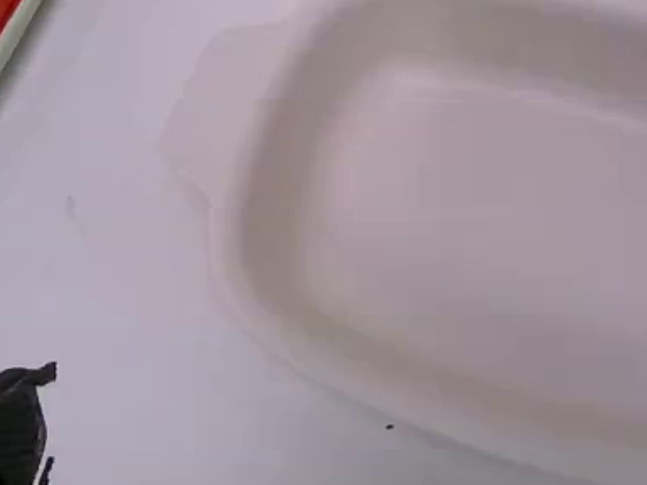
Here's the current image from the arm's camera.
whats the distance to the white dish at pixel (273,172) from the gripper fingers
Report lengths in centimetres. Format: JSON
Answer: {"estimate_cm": 13.1}
